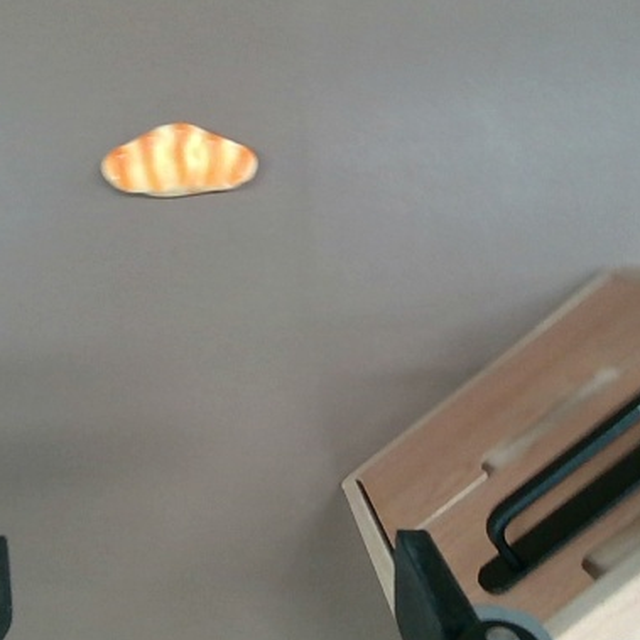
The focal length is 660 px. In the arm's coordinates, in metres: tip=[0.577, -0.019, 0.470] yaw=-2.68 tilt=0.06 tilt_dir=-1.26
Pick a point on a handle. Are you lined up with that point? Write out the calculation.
Handle: pixel (622, 473)
Spot straight below the gripper: (226, 305)
Offset right in the picture ~ 0.229 m
Offset up in the picture ~ -0.070 m
Picture right, in the arm's axes = (cos(yaw), sin(yaw)) = (cos(-2.68), sin(-2.68)) = (-0.895, -0.445)
Picture up, in the arm's axes = (-sin(yaw), cos(yaw)) = (0.445, -0.895)
Move = offset right * picture right + offset up * picture up = 0.229 * (-0.895, -0.445) + (-0.070) * (0.445, -0.895) = (-0.236, -0.039) m
New position = tip + move = (0.577, -0.019) + (-0.236, -0.039) = (0.341, -0.058) m
Length of the move = sqrt((-0.236)**2 + (-0.039)**2) = 0.239 m
Lined up (within 0.02 m)? 0.239 >= 0.02, so no
